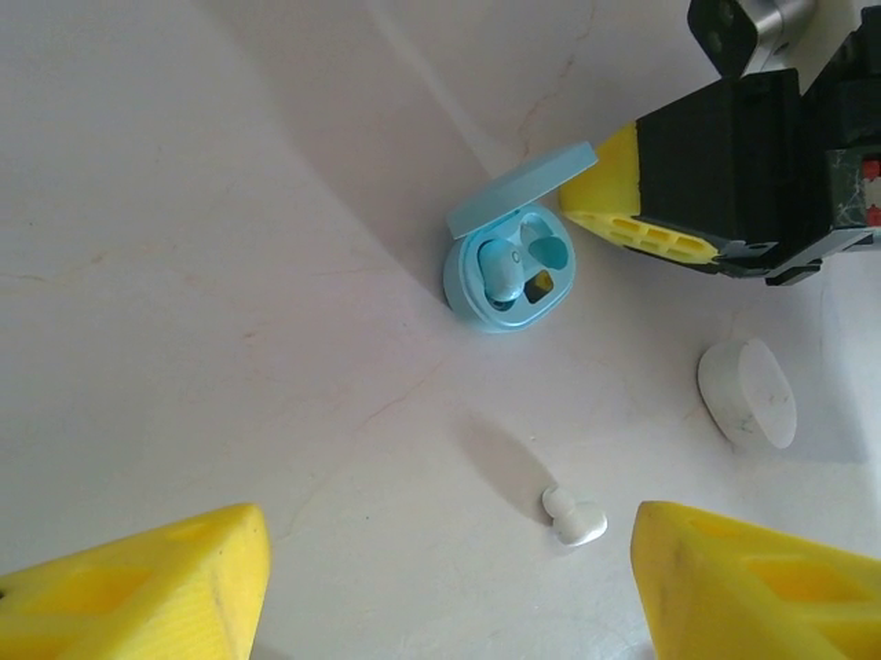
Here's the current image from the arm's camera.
(1) Should the white earbud be slid right or left to be centred horizontally, assuming the camera doesn't move?
Solution: Left
(2) The spot occupied by the blue case at <510, 268> is where the white earbud at <573, 519> needs to end up; what move in the camera's left/right, up/down and forward/back directions gets it there? Measure in inches.
Solution: 1.0 inches to the left, then 3.6 inches up, then 0.7 inches back
